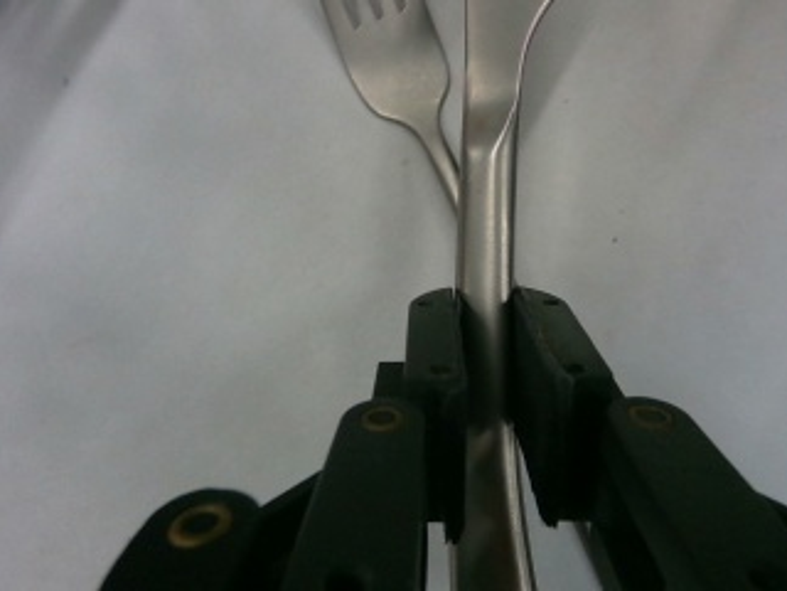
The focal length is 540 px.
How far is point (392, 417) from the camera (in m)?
0.066
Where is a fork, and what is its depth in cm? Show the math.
Pixel: (384, 30)
Edges: (374, 111), (446, 84)
Apparent span = sqrt((446 - 374)**2 + (111 - 84)**2) = 77 px
True span ~ 1.9 cm
Distance from the camera = focal length * true span / apparent span = 540 * 1.9 / 77 = 13.3 cm
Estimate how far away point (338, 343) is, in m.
0.127
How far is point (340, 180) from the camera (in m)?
0.128
